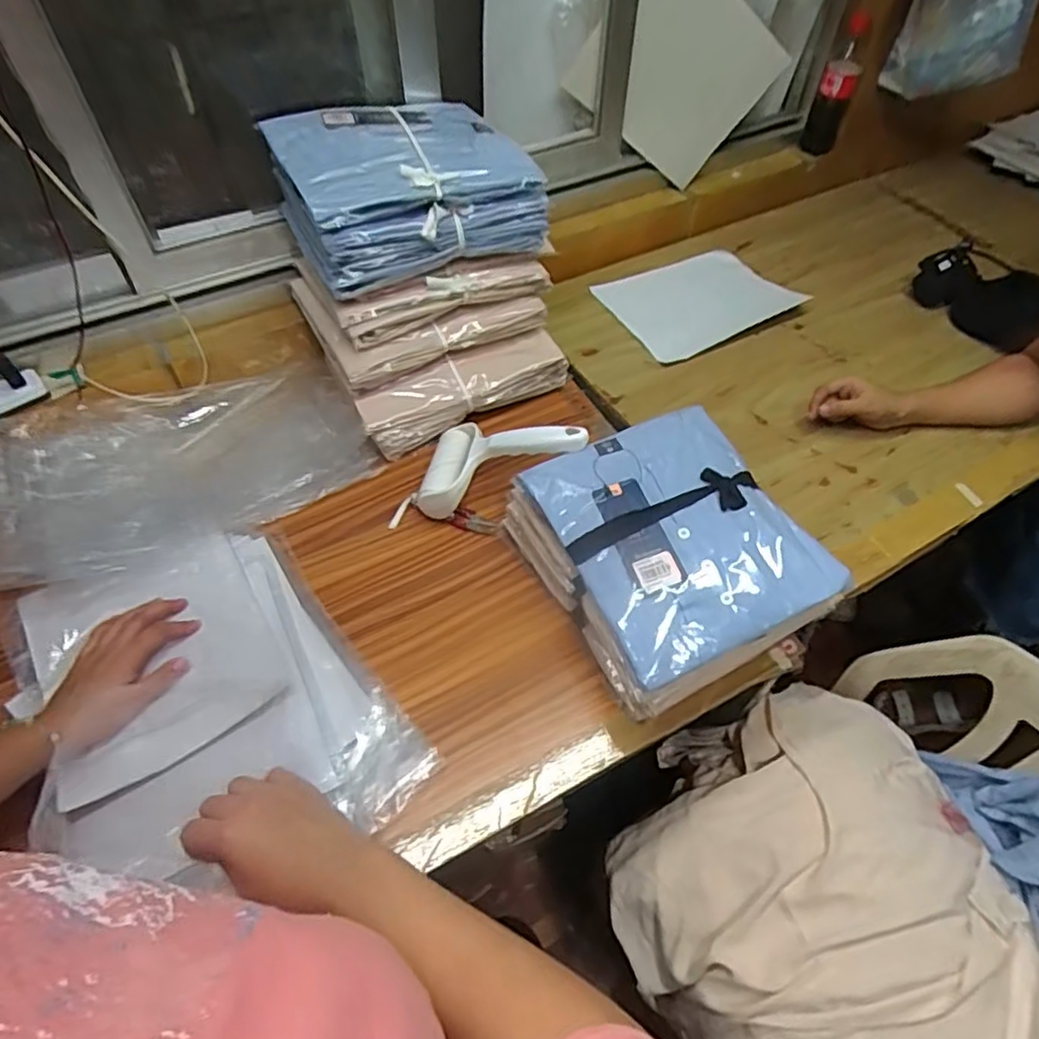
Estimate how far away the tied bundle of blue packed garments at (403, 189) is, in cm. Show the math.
Endpoints: (283, 201), (547, 201)
Physical size ≈ 30.2 cm
Size in the image = 547 - 283 = 264 px
Focal length ≈ 650 px
Depth = focal length × physical size / size in the image = 650 × 30.2 / 264 = 74.4 cm
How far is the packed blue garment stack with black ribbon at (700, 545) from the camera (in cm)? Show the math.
Endpoints: (601, 439), (748, 662)
Physical size ≈ 26.0 cm
Size in the image = √((748 - 601)² + (662 - 439)²) = 267 px
Depth = focal length × physical size / size in the image = 650 × 26.0 / 267 = 63.3 cm
